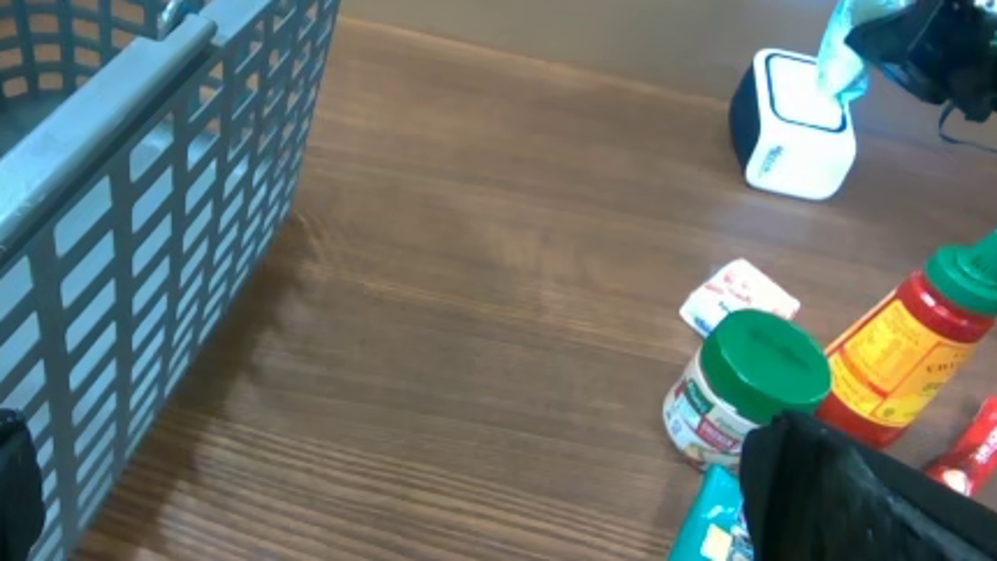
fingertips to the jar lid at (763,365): 0.385 m.
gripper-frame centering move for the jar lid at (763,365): Right 0.201 m; down 0.202 m.
